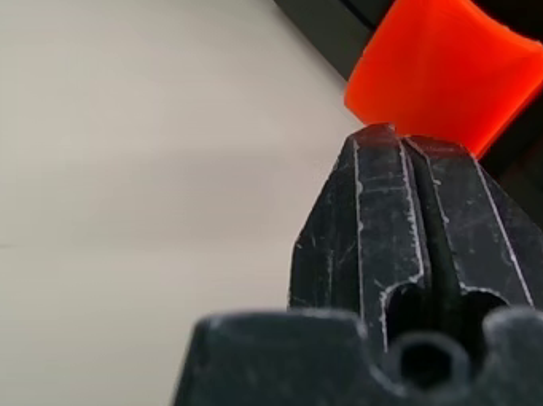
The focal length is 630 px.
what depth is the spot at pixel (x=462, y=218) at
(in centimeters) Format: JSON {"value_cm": 7.0}
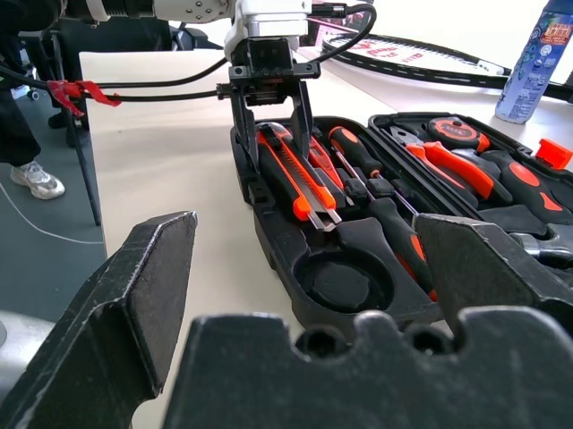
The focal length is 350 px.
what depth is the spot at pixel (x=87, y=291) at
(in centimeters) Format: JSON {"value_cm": 6.0}
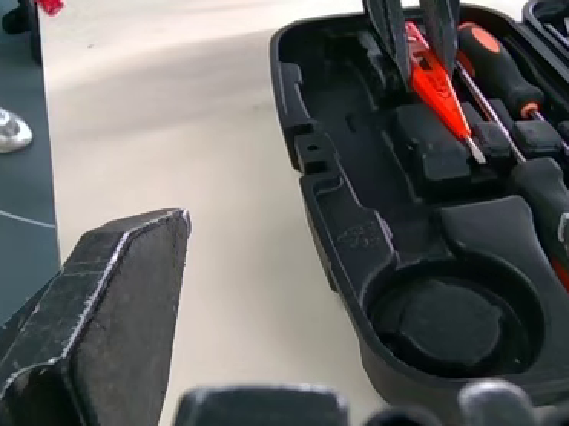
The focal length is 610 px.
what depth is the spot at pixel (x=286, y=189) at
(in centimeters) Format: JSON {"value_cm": 25.7}
